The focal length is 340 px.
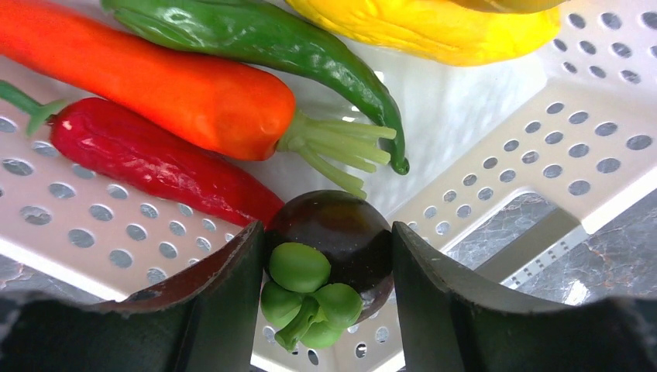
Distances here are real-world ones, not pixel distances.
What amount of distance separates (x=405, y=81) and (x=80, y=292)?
23.7cm

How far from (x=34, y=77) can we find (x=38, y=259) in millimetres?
93

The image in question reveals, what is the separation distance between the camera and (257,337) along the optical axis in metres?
0.151

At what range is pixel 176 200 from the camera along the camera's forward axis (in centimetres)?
16.0

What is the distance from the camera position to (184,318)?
0.203 feet

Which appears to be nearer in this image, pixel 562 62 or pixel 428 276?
pixel 428 276

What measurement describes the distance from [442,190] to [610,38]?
0.344 feet

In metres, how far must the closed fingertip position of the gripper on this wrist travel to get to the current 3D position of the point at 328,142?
0.041

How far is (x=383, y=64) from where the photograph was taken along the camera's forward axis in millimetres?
174

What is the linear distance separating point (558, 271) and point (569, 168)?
0.176 meters

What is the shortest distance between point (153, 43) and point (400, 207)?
6.34 inches

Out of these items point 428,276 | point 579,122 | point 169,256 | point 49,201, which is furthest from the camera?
point 579,122

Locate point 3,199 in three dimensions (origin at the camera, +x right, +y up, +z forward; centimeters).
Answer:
(-10.6, -0.4, 10.7)

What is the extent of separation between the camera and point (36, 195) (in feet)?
0.380

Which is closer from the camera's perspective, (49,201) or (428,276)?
(428,276)

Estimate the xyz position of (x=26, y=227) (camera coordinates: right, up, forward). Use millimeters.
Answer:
(-98, -13, 106)

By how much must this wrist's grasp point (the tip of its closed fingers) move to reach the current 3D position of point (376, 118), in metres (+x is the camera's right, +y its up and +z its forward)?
(0.023, 0.052, 0.016)

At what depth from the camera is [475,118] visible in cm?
19.8

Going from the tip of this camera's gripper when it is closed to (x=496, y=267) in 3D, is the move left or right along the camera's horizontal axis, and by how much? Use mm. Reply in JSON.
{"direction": "right", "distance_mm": 77}

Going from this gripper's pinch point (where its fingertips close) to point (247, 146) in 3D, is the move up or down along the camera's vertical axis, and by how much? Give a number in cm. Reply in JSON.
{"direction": "up", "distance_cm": 3.6}

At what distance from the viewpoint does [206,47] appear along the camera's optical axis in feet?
0.432

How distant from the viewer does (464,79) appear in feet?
0.606

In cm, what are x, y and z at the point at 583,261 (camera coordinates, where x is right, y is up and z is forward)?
(21.7, -6.5, 28.8)

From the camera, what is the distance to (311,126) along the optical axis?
158mm

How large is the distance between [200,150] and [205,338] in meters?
0.103

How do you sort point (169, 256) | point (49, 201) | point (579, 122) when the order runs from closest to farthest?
1. point (49, 201)
2. point (169, 256)
3. point (579, 122)

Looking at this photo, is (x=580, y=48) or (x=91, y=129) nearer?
(x=91, y=129)
